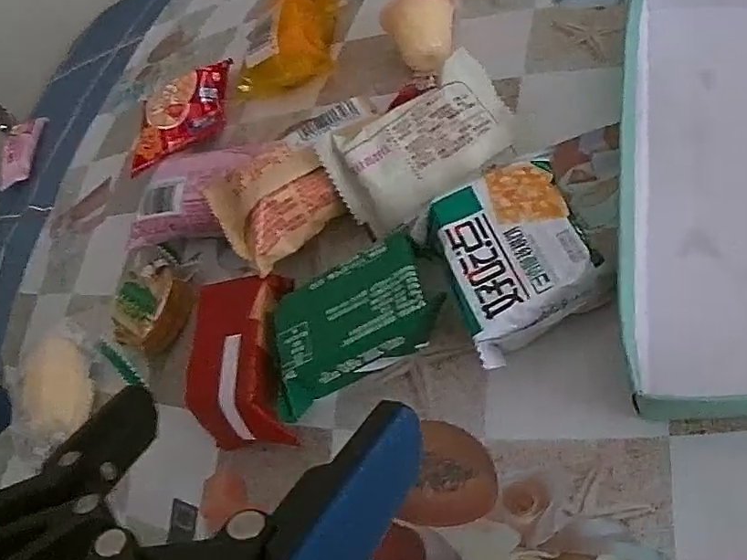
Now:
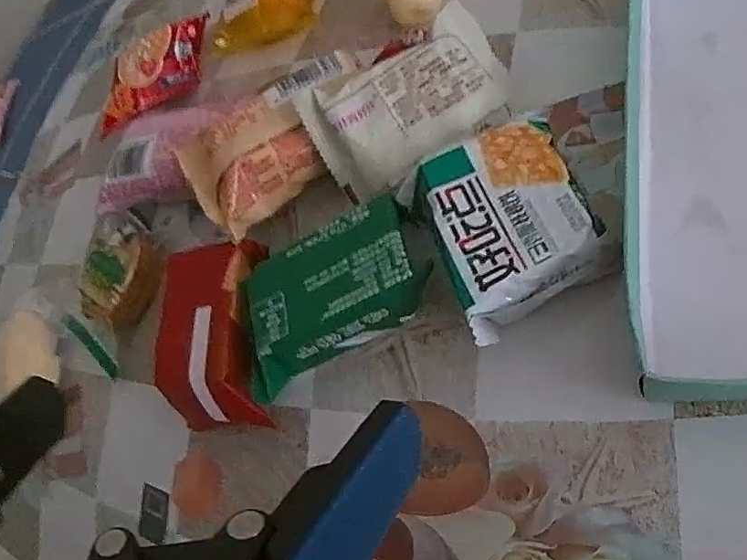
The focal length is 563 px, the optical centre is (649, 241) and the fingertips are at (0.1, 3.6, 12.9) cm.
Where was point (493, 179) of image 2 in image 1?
[499, 216]
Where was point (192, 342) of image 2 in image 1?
[222, 367]
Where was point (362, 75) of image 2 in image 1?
[377, 120]
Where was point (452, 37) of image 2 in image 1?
[460, 84]
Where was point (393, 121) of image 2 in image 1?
[406, 164]
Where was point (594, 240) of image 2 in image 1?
[591, 271]
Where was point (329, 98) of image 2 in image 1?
[347, 142]
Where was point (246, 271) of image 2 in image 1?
[272, 303]
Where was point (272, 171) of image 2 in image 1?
[296, 210]
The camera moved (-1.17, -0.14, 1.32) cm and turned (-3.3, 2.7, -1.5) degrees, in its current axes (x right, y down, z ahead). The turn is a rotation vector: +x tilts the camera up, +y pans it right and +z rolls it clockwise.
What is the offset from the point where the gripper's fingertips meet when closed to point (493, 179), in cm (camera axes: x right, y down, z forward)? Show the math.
In image 1: (499, 216)
Lens distortion: small
Corrected for the turn = (499, 216) rotated by (3.3, -2.7, 1.5) degrees = (471, 178)
Parallax in x = 471 − 493 = -22 px
Pixels from centre = 471 − 649 = -178 px
Depth = (focal length × move right − pixels from centre × move ahead) / parallax = (563 × (-1.17) − (-178) × 1.32) / (-22) = (-658.71 − (-234.96)) / (-22) = -423.75 / (-22) = 19.3 cm
Right of the camera ≈ -5.5 cm
Down from the camera ≈ -2.2 cm
From the fingertips = (right, down, depth) − fingertips = (-5.5, -2.2, 19.3) − (0.1, 3.6, 12.9) = (-5.6, -5.8, 6.4) cm
Between the fingers? no
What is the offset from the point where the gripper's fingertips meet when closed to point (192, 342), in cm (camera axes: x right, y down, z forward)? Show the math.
In image 1: (222, 367)
Lens distortion: too large to triangulate
Estimated depth ≈ 15.4 cm
Right of the camera ≈ -16.9 cm
Down from the camera ≈ 3.7 cm
From the fingertips = (right, down, depth) − fingertips = (-16.9, 3.7, 15.4) − (0.1, 3.6, 12.9) = (-17.0, 0.1, 2.5) cm
Between the fingers? no
